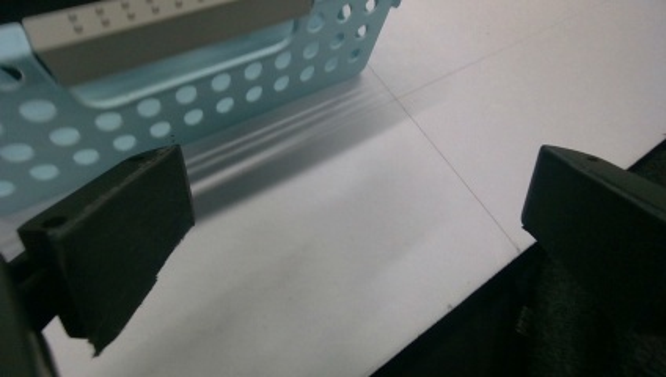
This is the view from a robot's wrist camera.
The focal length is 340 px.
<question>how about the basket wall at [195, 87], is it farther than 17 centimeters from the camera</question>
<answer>no</answer>
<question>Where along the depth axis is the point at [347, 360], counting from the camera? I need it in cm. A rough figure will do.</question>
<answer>~14 centimeters</answer>
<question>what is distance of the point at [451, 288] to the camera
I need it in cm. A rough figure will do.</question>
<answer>~16 centimeters</answer>
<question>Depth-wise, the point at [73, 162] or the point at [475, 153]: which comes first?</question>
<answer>the point at [73, 162]</answer>
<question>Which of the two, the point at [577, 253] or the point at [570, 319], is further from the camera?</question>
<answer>the point at [570, 319]</answer>
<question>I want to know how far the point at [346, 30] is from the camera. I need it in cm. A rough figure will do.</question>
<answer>~16 centimeters</answer>
